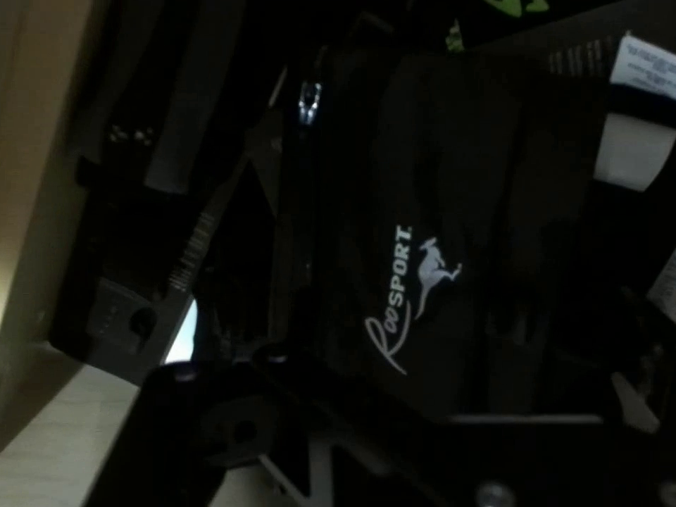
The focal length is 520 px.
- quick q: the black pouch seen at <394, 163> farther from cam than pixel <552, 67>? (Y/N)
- N
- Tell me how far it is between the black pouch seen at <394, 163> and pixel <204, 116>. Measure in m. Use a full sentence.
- From the black pouch seen at <394, 163> to pixel <204, 116> it is 0.056 m.
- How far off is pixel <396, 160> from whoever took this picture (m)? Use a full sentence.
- Seen from the camera, pixel <396, 160> lies at a depth of 0.157 m.
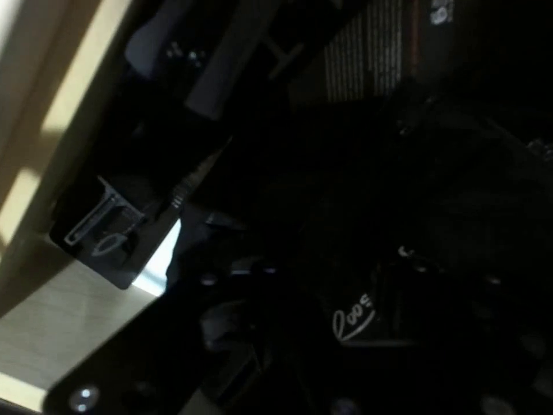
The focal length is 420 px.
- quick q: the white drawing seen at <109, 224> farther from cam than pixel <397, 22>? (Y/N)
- Y
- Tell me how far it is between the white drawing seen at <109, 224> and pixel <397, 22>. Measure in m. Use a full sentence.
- From the white drawing seen at <109, 224> to pixel <397, 22> it is 0.147 m.
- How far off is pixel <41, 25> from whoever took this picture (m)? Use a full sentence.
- Seen from the camera, pixel <41, 25> lies at a depth of 0.091 m.
